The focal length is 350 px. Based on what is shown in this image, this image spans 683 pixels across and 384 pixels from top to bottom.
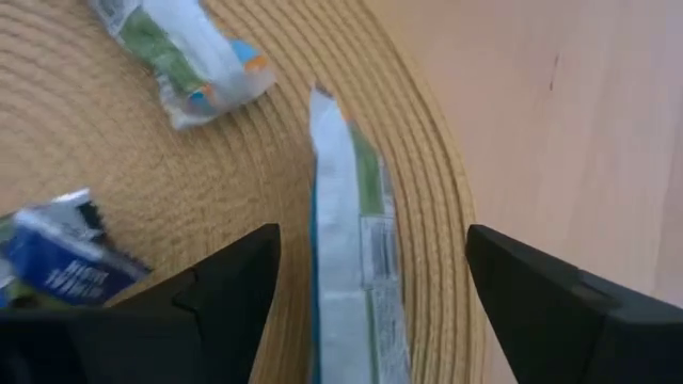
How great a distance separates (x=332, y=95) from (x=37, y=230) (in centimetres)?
9.8

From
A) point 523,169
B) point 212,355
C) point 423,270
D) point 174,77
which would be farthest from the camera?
point 523,169

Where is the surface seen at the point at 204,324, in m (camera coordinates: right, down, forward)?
(-0.024, 0.024, 0.062)

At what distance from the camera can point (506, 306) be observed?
0.085m

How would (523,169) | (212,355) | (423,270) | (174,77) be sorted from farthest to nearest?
(523,169) → (423,270) → (174,77) → (212,355)

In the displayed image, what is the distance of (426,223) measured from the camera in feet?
0.443

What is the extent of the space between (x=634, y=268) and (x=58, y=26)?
0.254m

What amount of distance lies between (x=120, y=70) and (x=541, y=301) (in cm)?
13.9

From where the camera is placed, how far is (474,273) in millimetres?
103

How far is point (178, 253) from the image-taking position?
0.108 metres

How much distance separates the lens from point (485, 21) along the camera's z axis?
0.165m

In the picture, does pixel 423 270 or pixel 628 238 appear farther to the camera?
pixel 628 238

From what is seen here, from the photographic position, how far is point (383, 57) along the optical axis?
0.477ft

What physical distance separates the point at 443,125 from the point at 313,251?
0.086m

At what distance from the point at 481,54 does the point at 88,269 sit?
0.172 m

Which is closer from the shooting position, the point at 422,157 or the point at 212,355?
the point at 212,355

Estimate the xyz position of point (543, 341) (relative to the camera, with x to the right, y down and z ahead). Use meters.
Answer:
(0.043, 0.032, 0.072)

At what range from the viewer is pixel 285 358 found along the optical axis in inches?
4.33

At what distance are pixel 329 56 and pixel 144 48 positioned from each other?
0.067m

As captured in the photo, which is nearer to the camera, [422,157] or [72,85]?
[72,85]

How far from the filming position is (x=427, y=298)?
0.425ft

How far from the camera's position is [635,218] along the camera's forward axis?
0.553ft

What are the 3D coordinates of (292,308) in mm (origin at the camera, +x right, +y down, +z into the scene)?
(-15, 39, 114)
